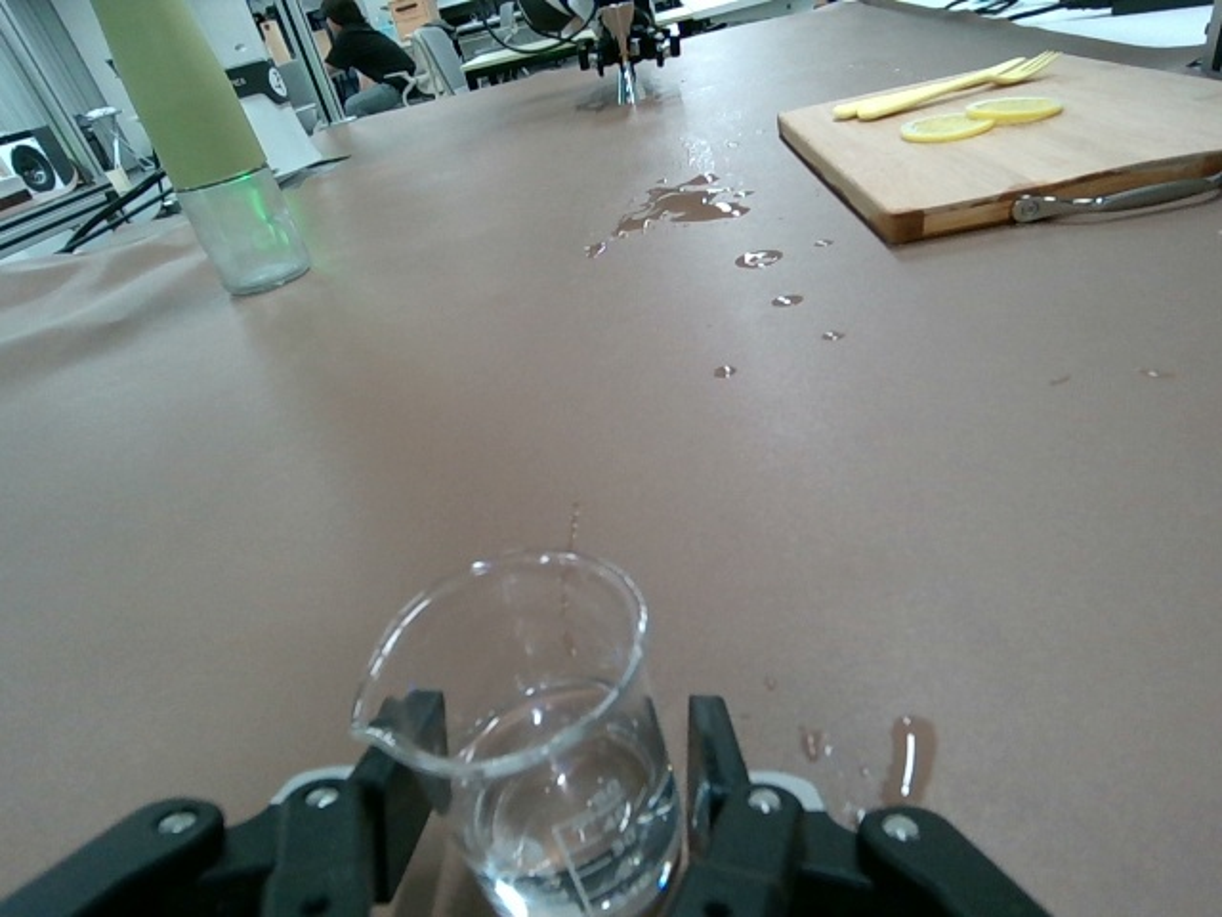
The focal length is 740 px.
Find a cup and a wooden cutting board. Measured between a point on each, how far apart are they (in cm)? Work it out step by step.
Cup: at (506, 686), depth: about 16.6 cm
Wooden cutting board: at (1135, 125), depth: about 41.8 cm
Difference in the image plane: about 40.3 cm
Depth difference = 41.8 - 16.6 = 25.2 cm
Total distance = sqrt(difference in the image plane^2 + depth difference^2) = sqrt(40.3^2 + 25.2^2) = 47.5 cm
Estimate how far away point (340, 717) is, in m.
0.196
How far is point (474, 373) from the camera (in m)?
0.363
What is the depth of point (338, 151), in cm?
120.8
